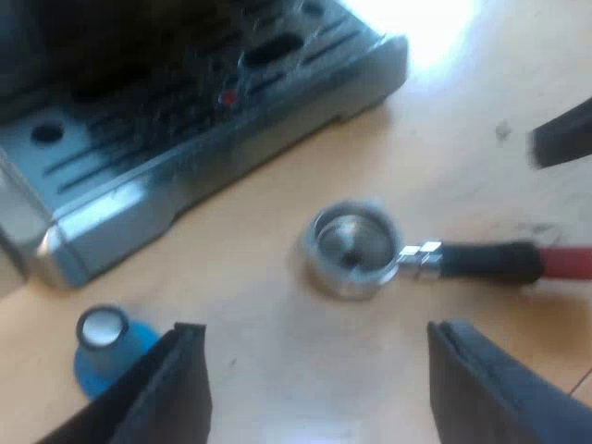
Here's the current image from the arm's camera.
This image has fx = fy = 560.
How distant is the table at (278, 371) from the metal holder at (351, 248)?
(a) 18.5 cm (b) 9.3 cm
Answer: (b)
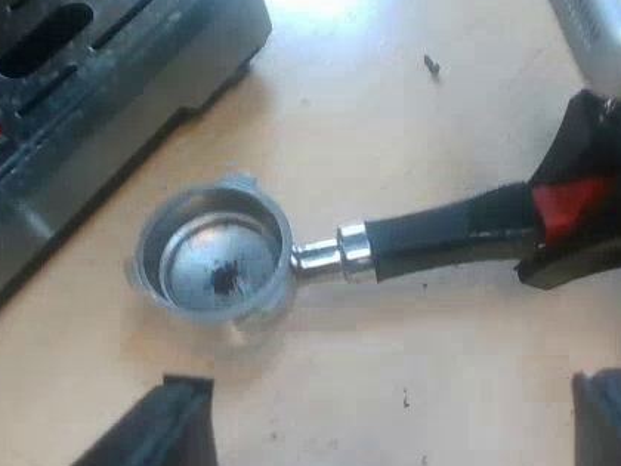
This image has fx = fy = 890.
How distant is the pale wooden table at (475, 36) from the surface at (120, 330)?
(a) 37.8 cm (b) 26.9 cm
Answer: (b)
